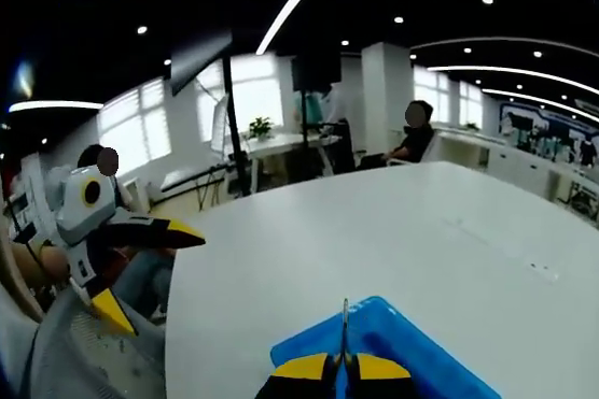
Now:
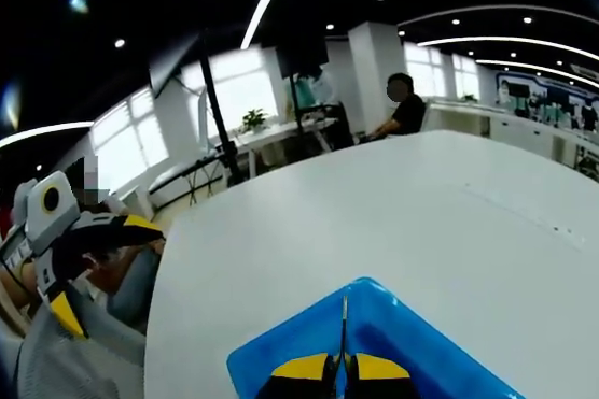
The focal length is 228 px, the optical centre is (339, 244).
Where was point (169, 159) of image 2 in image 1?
[172, 155]
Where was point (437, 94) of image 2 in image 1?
[441, 119]
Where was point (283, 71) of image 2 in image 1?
[296, 83]
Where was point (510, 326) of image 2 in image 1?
[483, 342]
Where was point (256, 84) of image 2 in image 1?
[265, 91]
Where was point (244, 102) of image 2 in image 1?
[251, 108]
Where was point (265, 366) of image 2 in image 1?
hidden
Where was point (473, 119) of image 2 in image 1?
[473, 150]
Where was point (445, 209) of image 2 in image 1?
[439, 242]
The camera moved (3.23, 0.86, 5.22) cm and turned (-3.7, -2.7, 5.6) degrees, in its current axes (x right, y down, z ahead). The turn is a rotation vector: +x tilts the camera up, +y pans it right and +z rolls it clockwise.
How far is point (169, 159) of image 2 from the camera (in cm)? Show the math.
In image 1: (172, 155)
Lens distortion: too large to triangulate
Estimated depth ≈ 299.8 cm
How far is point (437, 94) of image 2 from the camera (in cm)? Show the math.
In image 1: (441, 119)
Lens distortion: too large to triangulate
Estimated depth ≈ 427.2 cm
